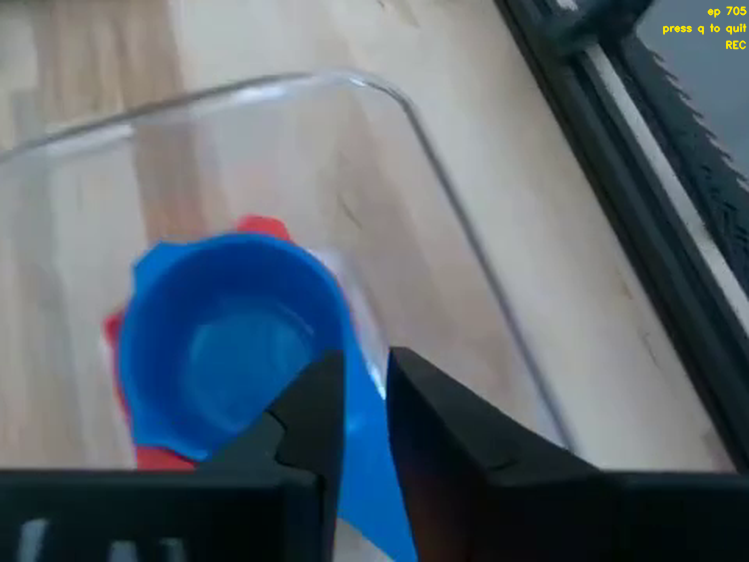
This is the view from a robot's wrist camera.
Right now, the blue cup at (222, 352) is ten centimetres from the gripper tips.
